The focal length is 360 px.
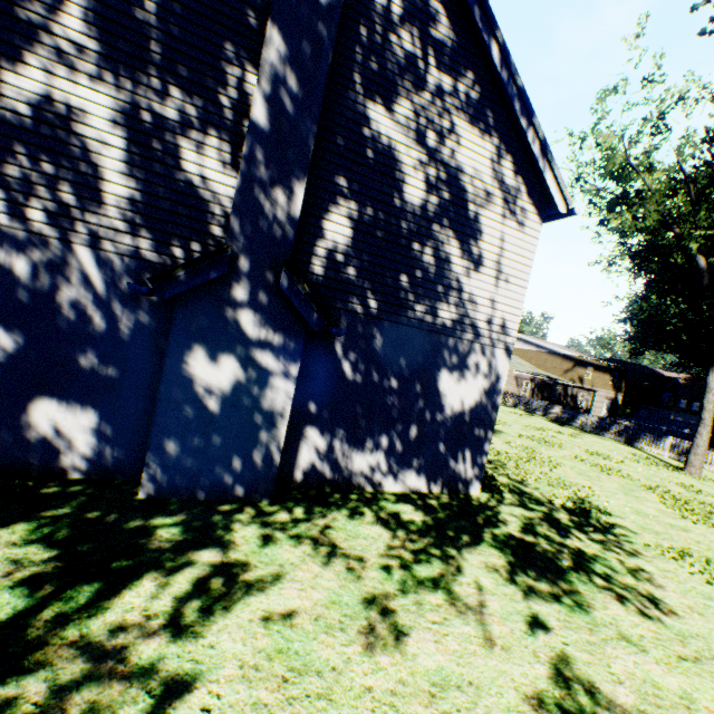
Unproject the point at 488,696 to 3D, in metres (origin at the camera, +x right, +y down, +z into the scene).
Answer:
(1.23, 3.19, 3.35)

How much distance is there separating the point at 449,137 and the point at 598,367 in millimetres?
49739

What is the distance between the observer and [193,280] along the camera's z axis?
5.20 m

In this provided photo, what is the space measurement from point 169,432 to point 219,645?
3.06 metres

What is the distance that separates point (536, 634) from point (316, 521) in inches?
128

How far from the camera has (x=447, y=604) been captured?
4.50 metres

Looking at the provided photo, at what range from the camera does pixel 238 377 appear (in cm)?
570

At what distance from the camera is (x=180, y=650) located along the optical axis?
3.15 meters

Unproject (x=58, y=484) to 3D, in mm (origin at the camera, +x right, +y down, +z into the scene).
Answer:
(-4405, 1886, 5270)

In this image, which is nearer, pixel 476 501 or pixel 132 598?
pixel 132 598

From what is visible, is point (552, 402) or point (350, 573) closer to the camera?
point (350, 573)

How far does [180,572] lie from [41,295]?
14.2ft

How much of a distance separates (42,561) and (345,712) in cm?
345

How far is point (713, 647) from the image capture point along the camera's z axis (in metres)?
4.77

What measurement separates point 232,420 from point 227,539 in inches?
68.2

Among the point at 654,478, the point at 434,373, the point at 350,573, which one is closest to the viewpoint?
the point at 350,573

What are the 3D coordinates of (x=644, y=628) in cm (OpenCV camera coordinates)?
(391, 369, 486)

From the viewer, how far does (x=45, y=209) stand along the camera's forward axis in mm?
5043

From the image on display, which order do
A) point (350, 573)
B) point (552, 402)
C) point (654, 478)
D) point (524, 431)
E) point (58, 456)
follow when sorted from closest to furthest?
point (350, 573), point (58, 456), point (654, 478), point (524, 431), point (552, 402)

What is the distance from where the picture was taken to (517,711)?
3.27 metres

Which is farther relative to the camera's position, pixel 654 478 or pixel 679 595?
pixel 654 478

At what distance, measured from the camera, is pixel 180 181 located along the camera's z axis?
5.60 m

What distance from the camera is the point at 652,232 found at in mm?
20016
